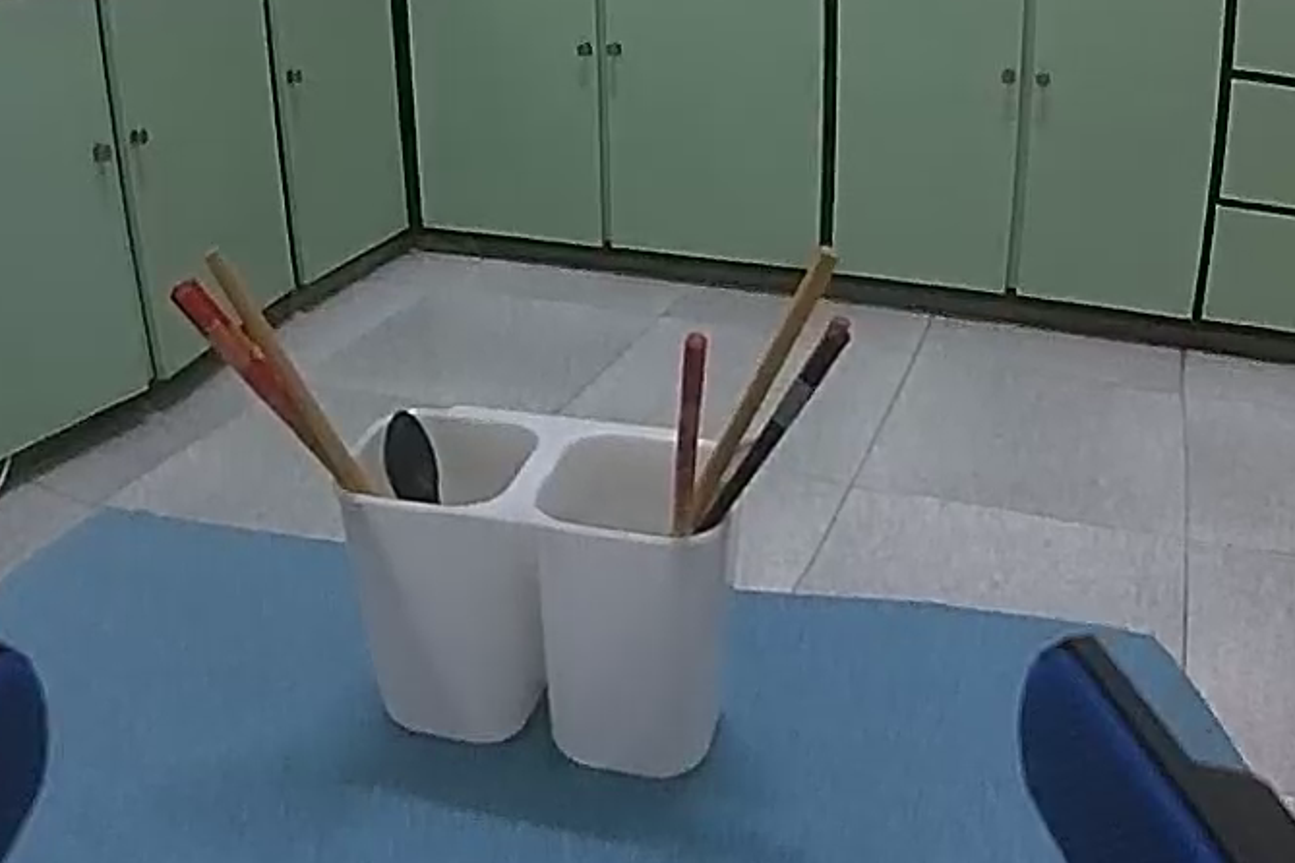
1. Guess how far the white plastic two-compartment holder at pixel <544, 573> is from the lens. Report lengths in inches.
16.8 in.
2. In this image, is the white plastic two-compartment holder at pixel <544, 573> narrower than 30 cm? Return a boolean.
True
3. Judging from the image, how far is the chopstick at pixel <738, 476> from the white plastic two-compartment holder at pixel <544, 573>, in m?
0.085 m.
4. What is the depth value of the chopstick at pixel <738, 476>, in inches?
15.3 in.
